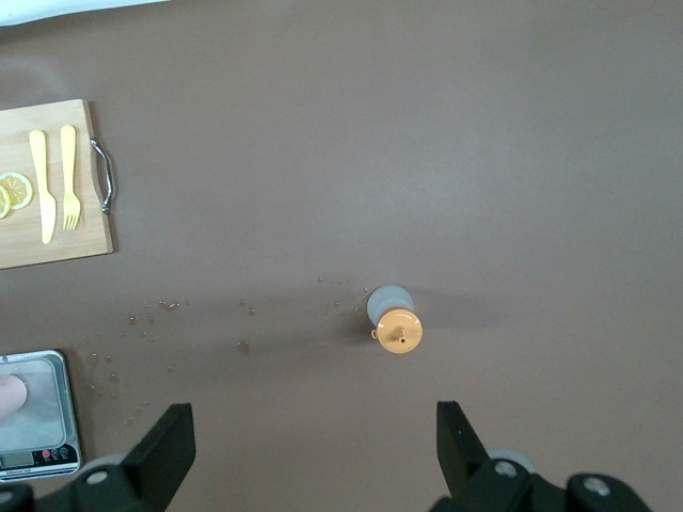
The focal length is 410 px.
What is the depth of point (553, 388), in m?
0.638
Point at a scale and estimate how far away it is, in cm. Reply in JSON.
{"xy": [38, 436], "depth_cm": 64.2}
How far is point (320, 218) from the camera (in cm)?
63.9
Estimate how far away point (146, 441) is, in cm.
12.2
